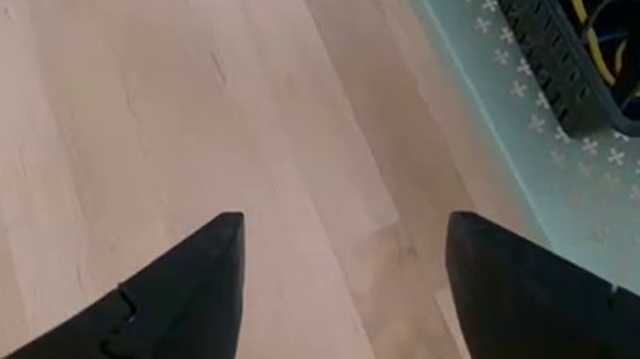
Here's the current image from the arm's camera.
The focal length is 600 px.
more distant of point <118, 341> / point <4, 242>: point <4, 242>
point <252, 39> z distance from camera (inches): 16
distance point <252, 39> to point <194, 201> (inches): 5
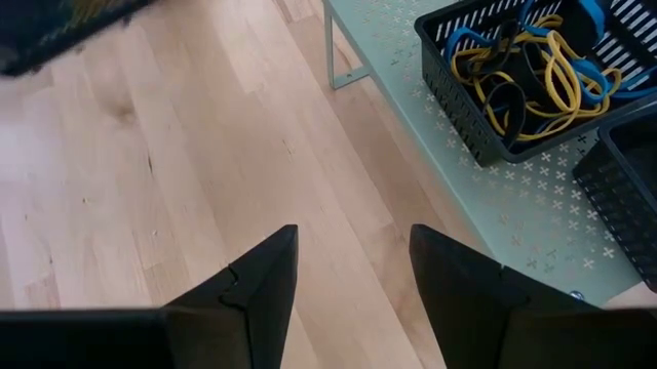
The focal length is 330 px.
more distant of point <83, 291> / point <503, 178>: point <83, 291>
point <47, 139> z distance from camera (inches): 17
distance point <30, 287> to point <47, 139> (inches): 7
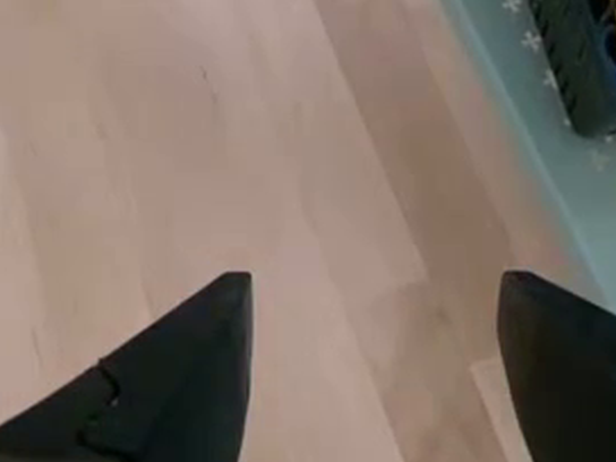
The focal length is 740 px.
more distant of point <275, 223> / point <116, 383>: point <275, 223>
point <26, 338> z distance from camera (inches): 15
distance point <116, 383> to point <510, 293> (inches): 2
